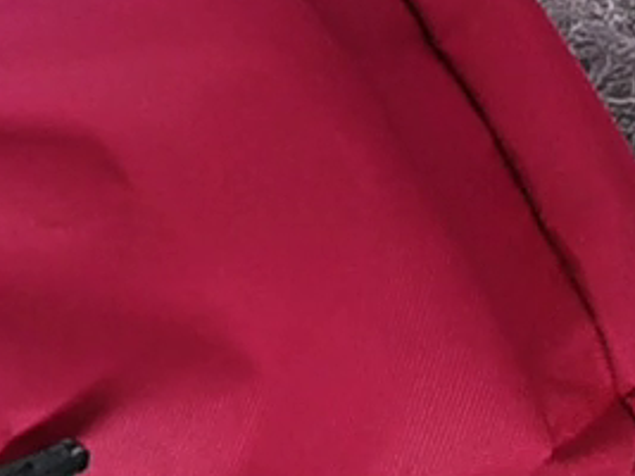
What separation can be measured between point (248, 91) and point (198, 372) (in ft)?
0.235

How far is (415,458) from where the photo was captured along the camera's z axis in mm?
185

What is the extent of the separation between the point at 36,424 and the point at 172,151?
7.8 centimetres

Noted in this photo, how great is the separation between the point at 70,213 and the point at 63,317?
0.028m

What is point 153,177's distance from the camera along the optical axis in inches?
8.20

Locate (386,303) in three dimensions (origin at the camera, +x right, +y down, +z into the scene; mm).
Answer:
(16, 15, 191)

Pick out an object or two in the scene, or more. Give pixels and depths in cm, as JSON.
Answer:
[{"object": "bag", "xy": [219, 184], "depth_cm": 20.4}]

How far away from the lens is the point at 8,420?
7.55 inches

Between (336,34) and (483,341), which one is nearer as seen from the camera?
(483,341)

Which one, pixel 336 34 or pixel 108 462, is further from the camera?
pixel 336 34

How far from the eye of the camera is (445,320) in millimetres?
189

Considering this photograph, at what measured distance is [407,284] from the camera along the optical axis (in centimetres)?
19.2

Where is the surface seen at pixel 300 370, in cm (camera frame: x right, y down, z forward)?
(-0.4, 3.1, 19.2)

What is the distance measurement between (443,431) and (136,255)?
88 millimetres

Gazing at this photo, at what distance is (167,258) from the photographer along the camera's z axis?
0.203 m

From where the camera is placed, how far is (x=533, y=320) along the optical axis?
0.202 meters

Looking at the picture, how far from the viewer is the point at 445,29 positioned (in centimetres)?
21.7
